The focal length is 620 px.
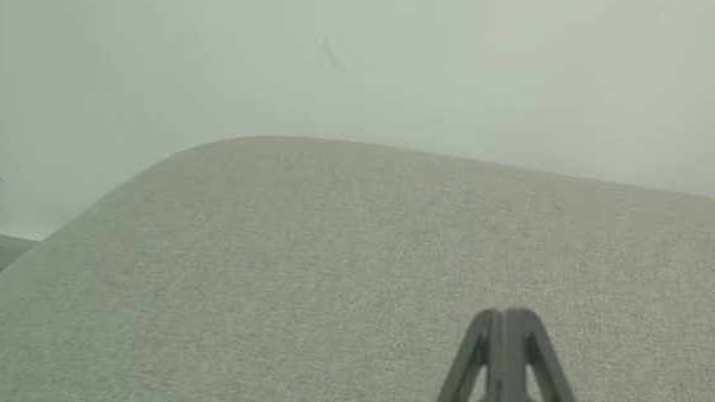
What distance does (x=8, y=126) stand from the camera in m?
0.788

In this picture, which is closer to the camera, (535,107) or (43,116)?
(535,107)

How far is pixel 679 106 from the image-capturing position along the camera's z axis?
536mm

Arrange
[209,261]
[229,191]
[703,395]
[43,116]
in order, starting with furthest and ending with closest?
[43,116], [229,191], [209,261], [703,395]

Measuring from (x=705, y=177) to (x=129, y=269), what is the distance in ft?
1.664

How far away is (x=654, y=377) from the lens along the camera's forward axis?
0.239 m

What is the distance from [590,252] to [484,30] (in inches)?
11.91

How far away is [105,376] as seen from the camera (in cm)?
27.3

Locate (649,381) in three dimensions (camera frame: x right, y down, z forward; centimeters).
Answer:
(12.4, 7.8, 23.8)

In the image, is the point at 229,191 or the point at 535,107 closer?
the point at 229,191

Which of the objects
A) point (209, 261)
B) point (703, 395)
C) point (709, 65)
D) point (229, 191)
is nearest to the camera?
point (703, 395)

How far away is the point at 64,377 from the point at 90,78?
51.2cm

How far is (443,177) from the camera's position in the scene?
42.7 cm

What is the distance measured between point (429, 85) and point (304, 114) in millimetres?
137

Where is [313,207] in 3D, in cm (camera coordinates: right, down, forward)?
(-2.5, 0.5, 38.7)

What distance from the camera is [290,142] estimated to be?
19.68 inches

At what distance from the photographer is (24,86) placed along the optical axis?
755 millimetres

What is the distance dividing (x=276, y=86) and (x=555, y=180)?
33.3 centimetres

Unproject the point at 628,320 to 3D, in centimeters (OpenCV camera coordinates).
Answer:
(13.0, 5.8, 27.4)

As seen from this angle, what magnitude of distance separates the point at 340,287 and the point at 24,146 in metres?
0.616

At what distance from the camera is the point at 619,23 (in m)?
0.524

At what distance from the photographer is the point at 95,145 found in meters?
0.763
